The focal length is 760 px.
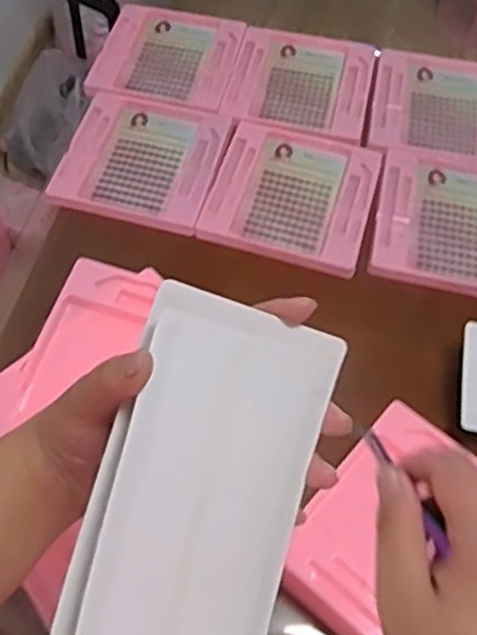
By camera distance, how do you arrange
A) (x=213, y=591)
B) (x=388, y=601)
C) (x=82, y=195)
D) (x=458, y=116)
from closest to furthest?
(x=388, y=601) → (x=213, y=591) → (x=82, y=195) → (x=458, y=116)

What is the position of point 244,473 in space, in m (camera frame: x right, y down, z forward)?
(0.003, 0.078, 0.387)

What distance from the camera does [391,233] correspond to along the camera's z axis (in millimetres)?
890

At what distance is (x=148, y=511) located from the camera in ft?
1.174

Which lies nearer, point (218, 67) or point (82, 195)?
point (82, 195)

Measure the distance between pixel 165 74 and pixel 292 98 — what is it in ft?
0.600

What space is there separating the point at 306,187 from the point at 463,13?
1708 millimetres

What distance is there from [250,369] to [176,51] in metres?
0.815

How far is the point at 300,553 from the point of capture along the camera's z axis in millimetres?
648

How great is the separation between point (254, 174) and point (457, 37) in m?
1.720

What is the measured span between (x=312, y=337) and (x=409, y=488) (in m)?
0.086

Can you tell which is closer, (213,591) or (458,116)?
(213,591)

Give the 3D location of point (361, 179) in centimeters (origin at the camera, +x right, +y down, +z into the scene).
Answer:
(15.2, -17.0, 93.1)

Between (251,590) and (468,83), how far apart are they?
2.848ft

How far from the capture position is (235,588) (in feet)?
1.275

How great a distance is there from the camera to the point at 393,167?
94.8cm

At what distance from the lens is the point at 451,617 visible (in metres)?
0.326

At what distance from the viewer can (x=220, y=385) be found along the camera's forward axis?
0.378 meters

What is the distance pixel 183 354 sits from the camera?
362 mm

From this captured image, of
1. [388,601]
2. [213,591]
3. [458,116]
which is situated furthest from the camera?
[458,116]

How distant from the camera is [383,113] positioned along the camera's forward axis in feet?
3.305

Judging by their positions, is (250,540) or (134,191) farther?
(134,191)

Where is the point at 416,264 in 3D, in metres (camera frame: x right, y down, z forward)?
(0.203, -0.061, 0.875)
